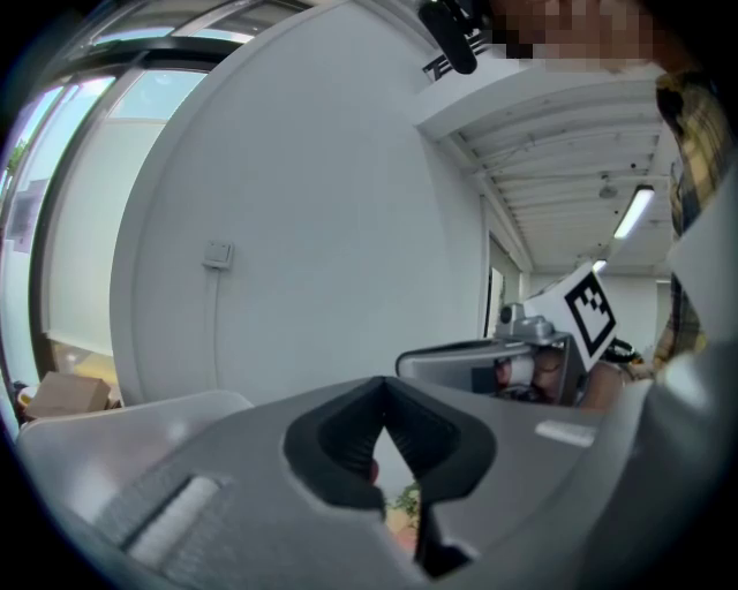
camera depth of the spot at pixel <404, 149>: 89.0 centimeters
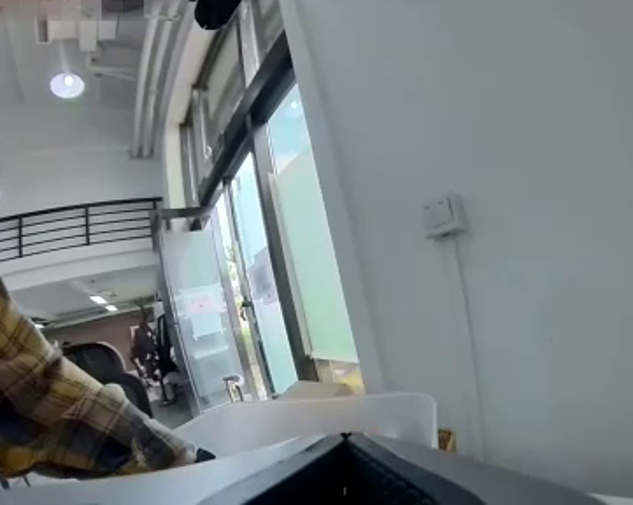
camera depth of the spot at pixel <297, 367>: 173.9 centimeters
